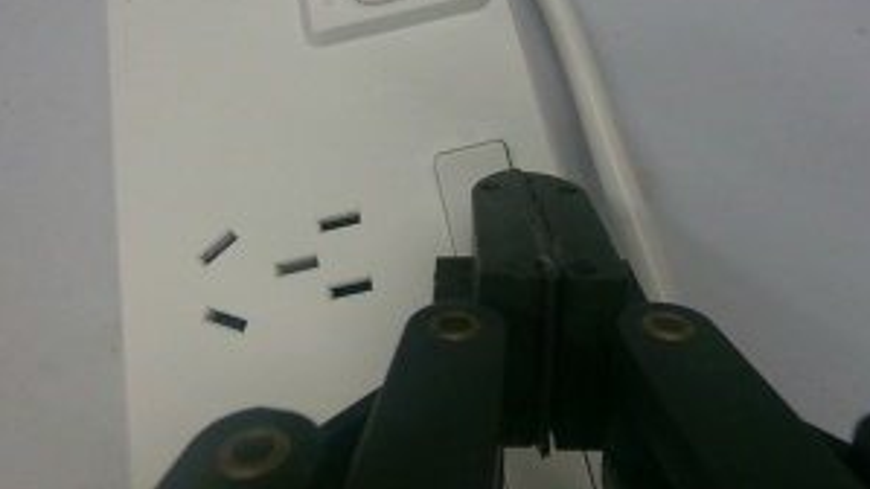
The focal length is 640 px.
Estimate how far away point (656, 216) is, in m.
0.137
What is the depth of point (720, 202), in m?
0.137
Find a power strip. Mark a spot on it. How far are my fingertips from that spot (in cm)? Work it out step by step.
Where the fingertips would meet: at (517, 225), depth ≈ 11.2 cm
Power strip: at (324, 94), depth ≈ 12.5 cm
Ahead = object depth - fingertip depth = 12.5 - 11.2 = 1.3 cm
Right of the fingertips ≈ -3.7 cm
Down from the fingertips ≈ -2.5 cm
Straight-line distance = √(ahead² + right² + down²) = √(1.3² + (-3.7)² + (-2.5)²) = 4.7 cm
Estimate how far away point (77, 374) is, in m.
0.137
